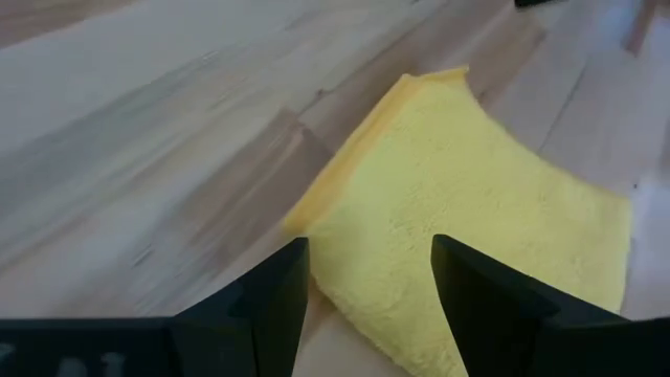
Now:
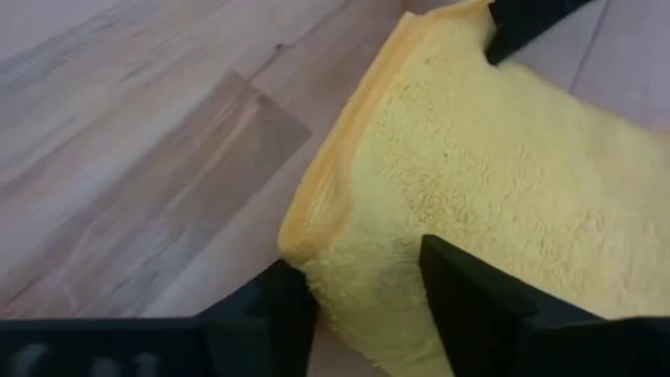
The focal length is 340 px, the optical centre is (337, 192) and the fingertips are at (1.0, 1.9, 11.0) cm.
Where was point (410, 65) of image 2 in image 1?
[404, 112]
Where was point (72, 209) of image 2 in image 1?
[173, 201]
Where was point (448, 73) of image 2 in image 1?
[433, 121]
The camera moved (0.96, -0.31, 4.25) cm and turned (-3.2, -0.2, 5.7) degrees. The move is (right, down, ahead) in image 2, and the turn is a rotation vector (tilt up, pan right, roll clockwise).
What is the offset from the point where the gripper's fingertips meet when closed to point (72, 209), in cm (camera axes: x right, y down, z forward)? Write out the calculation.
Match in image 1: (173, 201)
Lens distortion: small
With the camera's turn undone = (173, 201) rotated by (3.2, 0.2, -5.7) degrees = (175, 198)
Disparity in x = 175 - 72 = 103 px
Pixels from centre = 175 - 337 = -162 px
Depth = (focal length * move right - pixels from centre * move ahead) / disparity = (340 * 0.96 - (-162) * 4.25) / 103 = (326.4 - (-688.5)) / 103 = 1014.9 / 103 = 9.9 cm
Right of the camera ~ -7.9 cm
Down from the camera ~ 0.5 cm
Offset = (right, down, depth) - fingertips = (-7.9, 0.5, 9.9) - (1.0, 1.9, 11.0) = (-8.9, -1.4, -1.1) cm
Between the fingers? no
